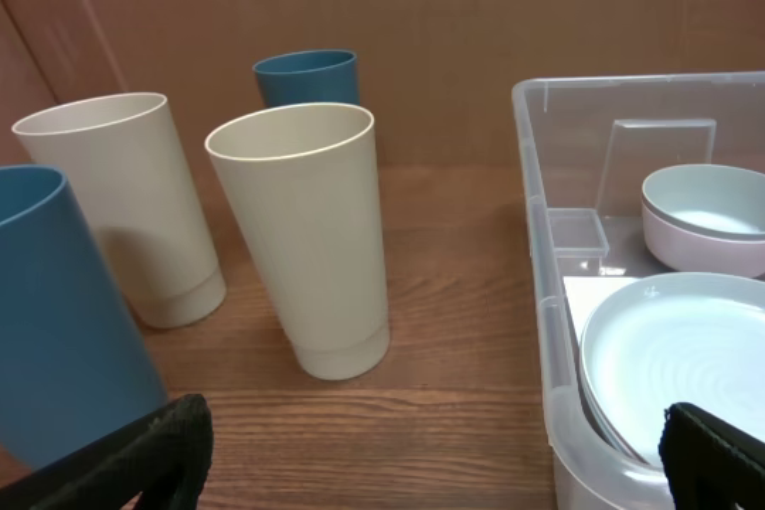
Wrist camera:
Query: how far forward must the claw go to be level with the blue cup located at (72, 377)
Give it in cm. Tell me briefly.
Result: About 10.0 cm along the axis.
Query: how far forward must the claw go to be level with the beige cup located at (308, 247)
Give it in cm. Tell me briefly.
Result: About 15.1 cm along the axis.
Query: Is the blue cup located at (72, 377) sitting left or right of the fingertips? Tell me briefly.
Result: Hmm, left.
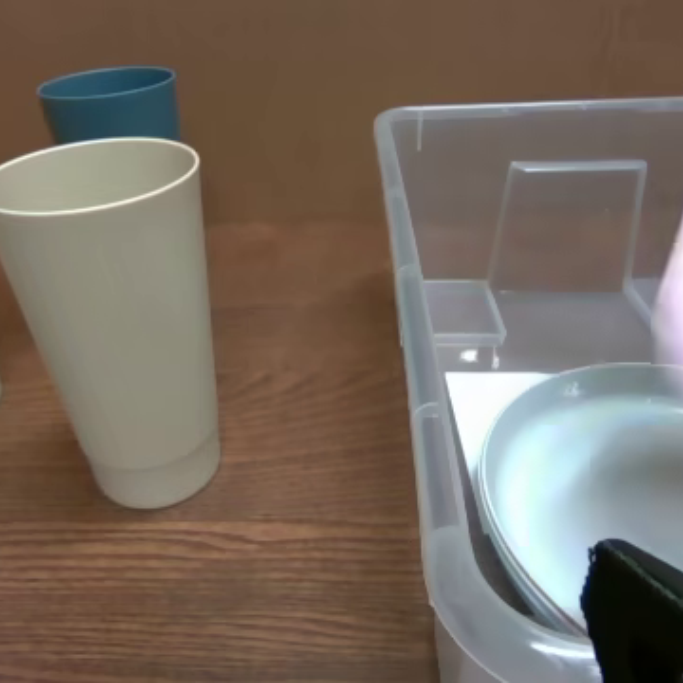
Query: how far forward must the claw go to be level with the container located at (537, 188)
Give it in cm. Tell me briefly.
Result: About 35.8 cm along the axis.
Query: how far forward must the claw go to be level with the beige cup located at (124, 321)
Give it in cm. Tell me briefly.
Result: About 15.1 cm along the axis.
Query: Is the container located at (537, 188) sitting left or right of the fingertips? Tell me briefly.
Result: Hmm, right.
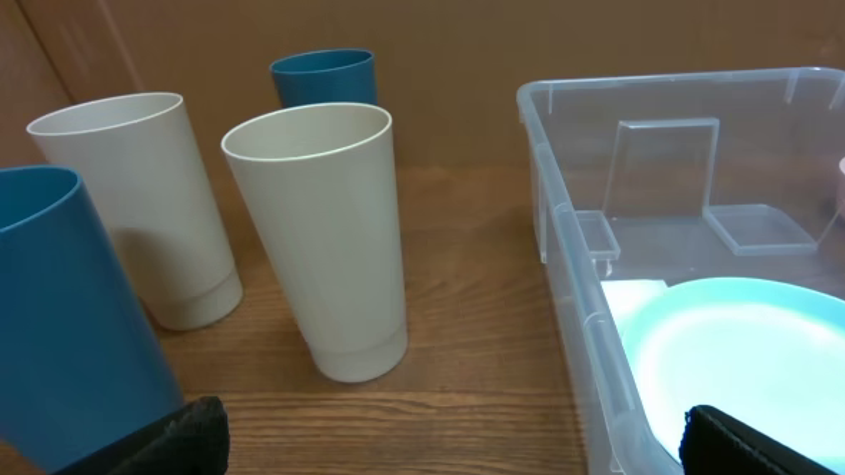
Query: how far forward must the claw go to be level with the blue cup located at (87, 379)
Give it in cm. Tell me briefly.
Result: About 9.9 cm along the axis.
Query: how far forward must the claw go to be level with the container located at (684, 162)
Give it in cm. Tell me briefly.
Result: About 35.6 cm along the axis.
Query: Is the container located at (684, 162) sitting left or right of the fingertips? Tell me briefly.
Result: Hmm, right.
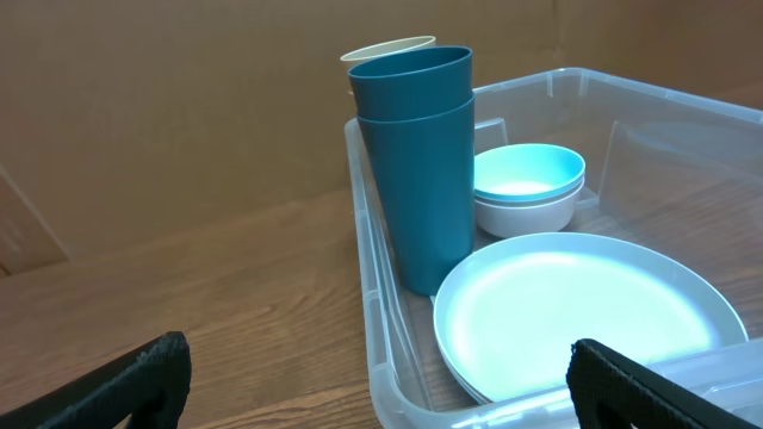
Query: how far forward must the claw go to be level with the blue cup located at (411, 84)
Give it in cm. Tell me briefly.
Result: About 18.4 cm along the axis.
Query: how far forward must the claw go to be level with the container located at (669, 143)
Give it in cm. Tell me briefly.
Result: About 25.2 cm along the axis.
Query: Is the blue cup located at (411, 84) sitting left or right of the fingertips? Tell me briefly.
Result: Hmm, right.
